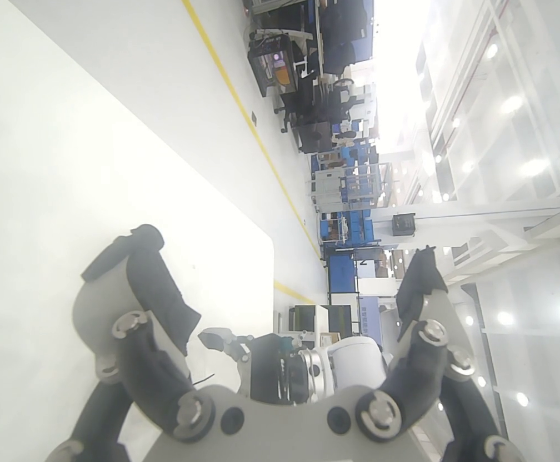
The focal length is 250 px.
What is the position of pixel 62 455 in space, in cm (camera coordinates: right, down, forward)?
(-6.2, 6.4, 7.1)

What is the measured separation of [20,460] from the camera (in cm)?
21.1

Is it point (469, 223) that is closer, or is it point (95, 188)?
point (95, 188)

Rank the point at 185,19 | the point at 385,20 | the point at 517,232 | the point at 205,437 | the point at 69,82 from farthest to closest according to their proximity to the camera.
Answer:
the point at 385,20, the point at 517,232, the point at 185,19, the point at 69,82, the point at 205,437

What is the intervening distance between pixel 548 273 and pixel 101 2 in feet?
20.457

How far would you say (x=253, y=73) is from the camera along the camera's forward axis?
116.65 inches

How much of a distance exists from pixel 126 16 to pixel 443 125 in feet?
21.390

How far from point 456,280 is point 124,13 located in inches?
291.08

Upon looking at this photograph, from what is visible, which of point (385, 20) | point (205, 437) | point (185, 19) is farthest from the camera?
point (385, 20)

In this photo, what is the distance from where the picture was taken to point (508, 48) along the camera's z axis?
4.064 metres

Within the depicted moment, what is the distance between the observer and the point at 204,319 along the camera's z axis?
481mm

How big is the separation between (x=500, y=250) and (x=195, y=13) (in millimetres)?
5648

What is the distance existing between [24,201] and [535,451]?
7.194m

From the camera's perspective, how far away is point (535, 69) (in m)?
3.614

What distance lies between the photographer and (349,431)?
61 millimetres

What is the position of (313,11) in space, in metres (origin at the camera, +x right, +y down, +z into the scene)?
(0.400, -2.522, 3.005)

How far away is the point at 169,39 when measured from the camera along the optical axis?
1.550 m

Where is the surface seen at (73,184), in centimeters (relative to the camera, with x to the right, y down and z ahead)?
(-22.7, -4.9, 29.1)

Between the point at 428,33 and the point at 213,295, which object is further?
the point at 428,33

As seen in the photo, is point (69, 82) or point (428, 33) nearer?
point (69, 82)

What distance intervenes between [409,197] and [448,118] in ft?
6.473

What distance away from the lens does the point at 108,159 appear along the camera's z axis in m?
0.334

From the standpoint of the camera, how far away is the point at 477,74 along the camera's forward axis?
4785 millimetres
